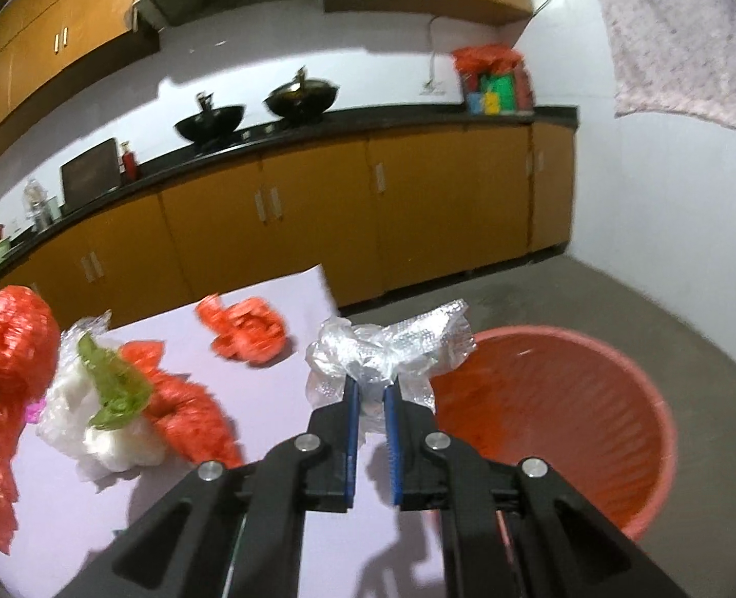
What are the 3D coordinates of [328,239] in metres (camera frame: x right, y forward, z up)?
(-0.146, 1.145, 0.217)

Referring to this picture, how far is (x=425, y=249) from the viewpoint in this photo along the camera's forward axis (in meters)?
1.282

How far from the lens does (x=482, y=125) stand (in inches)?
43.11

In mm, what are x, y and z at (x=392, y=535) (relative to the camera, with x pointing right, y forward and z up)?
(16, 166, -157)

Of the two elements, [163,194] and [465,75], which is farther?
[465,75]

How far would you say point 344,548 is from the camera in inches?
6.40

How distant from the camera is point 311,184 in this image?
103.5cm

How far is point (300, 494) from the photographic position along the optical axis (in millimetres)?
60

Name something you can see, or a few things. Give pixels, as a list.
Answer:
- crumpled clear plastic bag [389,349]

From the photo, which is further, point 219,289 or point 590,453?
point 219,289

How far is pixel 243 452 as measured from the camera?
24.1 cm

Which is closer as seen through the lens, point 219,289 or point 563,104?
point 219,289

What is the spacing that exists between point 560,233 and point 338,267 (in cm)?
120.6

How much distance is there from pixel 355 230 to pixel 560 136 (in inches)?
44.91

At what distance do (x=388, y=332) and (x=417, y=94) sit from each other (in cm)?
178.4

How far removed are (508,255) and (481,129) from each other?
0.625 m

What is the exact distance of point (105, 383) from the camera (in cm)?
19.2

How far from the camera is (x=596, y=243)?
4.375ft
